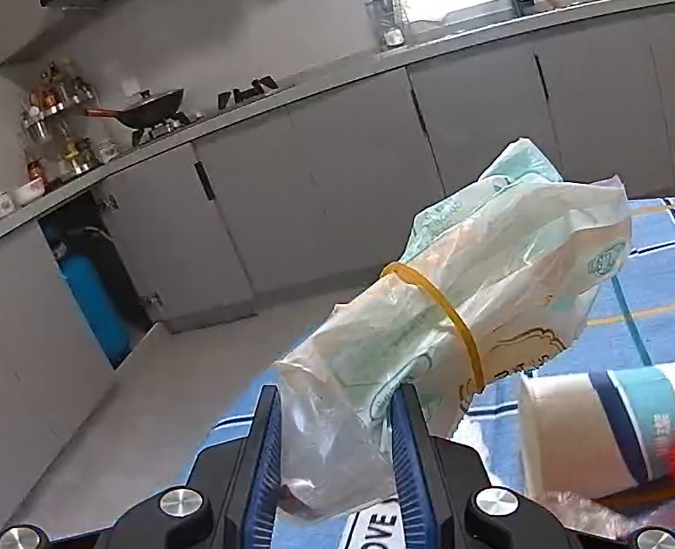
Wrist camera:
What's farther from the viewpoint: pixel (604, 457) or pixel (293, 77)? pixel (293, 77)
how much behind pixel (610, 305) is pixel (148, 258)
Measure in m. 1.75
Between pixel (250, 22) and pixel (643, 166), which is nearer the lens? pixel (643, 166)
So how far away from us is pixel (502, 351) in this picture, in m? 0.14
Could you work out the distance between pixel (610, 305) and pixel (643, 166), in m? 1.63
Please determine how far apart pixel (148, 258) and pixel (293, 77) are. Measure in m. 1.00
What is the Euclidean distance between pixel (604, 457) and pixel (502, 351), in m? 0.11
